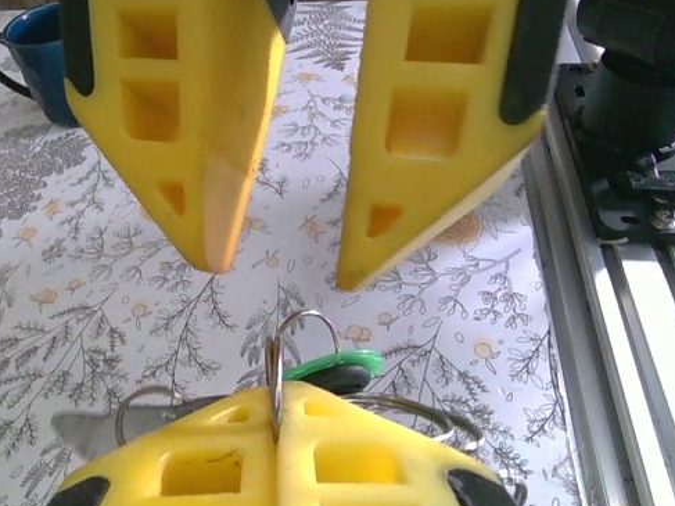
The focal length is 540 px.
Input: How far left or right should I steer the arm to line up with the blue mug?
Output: 19 centimetres left
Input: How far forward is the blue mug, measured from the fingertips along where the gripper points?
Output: 39 centimetres
